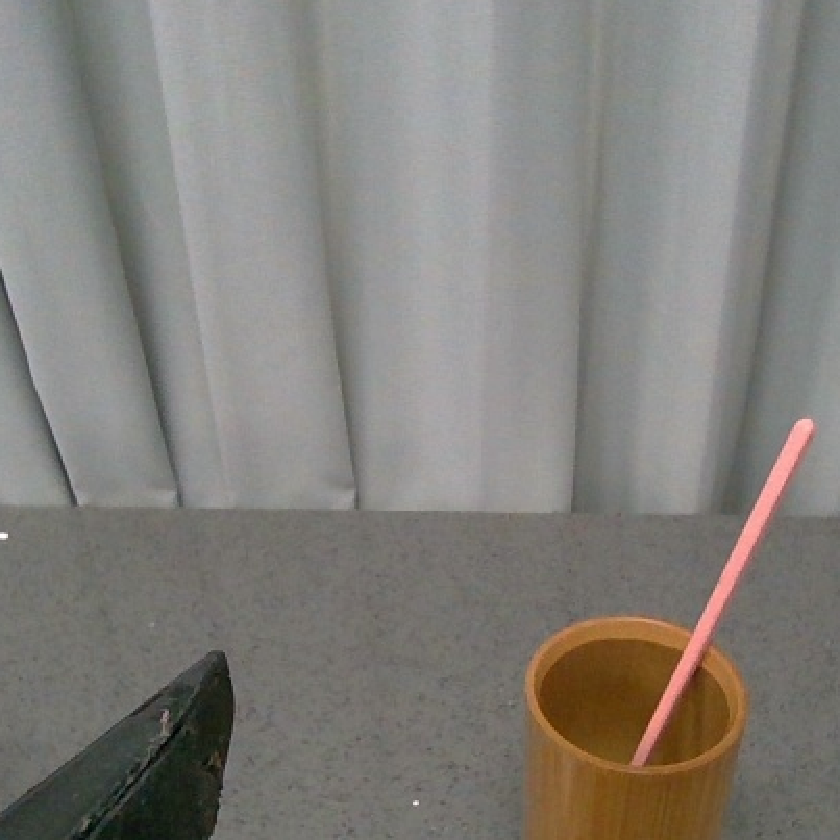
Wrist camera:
For the fingers to line up with the salmon-pink chopstick, the hand should shift 4.3 in to the right.
The forward distance from the fingertips along the tool axis to the light brown wooden holder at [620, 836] is 4.7 in.
Counting only the direction the gripper points, the salmon-pink chopstick is ahead of the jaw tips by 8.0 in.
Centering the claw on the light brown wooden holder means moving it 1.5 in to the right and 7.4 in down.
